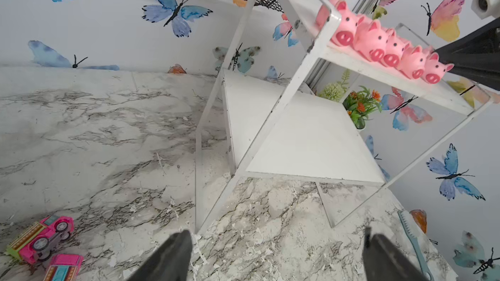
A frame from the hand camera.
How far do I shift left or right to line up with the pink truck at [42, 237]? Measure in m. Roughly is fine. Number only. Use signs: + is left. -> +0.26
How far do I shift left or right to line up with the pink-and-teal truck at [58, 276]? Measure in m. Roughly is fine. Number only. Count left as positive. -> +0.23
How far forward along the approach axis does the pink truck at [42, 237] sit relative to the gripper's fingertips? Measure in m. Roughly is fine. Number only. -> 0.11
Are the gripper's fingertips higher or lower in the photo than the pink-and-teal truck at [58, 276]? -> higher
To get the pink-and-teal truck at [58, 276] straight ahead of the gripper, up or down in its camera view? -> down
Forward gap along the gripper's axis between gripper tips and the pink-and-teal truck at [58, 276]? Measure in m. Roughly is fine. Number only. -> 0.08
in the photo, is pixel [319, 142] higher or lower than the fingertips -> higher
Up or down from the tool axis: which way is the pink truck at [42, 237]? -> down
